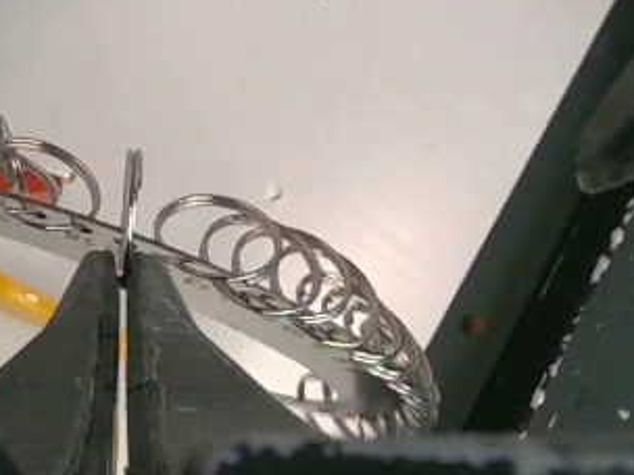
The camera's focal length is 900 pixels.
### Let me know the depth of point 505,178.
33.0cm.

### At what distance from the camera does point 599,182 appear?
12.3cm.

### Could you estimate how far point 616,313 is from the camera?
33.7cm.

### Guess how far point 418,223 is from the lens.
31.2cm.

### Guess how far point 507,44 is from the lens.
33.9cm.

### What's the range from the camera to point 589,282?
33.7cm.

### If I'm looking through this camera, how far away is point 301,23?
30.3cm.

